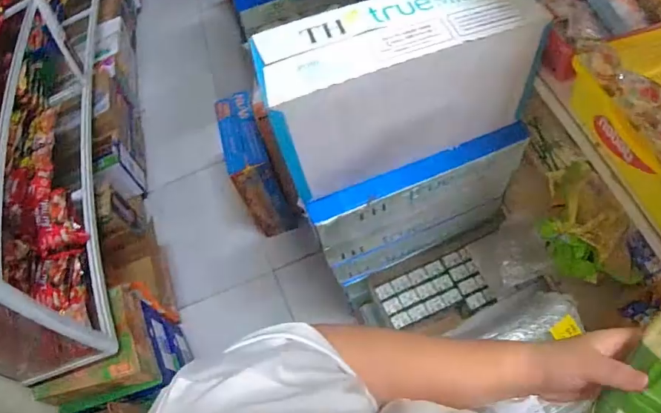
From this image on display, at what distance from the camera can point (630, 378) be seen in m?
0.259

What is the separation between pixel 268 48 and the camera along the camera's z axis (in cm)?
56.2

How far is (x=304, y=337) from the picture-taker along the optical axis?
0.366 m

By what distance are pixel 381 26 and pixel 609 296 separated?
2.415 ft

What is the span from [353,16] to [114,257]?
3.243 ft

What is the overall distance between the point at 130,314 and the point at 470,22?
42.74 inches

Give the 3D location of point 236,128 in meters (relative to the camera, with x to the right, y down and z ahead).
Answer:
(-0.282, -0.214, 1.307)

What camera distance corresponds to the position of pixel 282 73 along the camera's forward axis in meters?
0.535

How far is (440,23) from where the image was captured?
21.45 inches

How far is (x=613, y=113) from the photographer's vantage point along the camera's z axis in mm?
508

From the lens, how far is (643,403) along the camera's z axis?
25.3 cm

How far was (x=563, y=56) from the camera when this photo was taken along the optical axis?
1.982 ft

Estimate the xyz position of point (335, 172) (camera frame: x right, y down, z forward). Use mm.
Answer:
(7, -50, 684)

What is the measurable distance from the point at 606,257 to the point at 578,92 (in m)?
0.364

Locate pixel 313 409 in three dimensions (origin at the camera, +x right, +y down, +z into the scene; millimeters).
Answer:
(-16, 108, 229)

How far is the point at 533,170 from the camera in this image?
3.073 feet
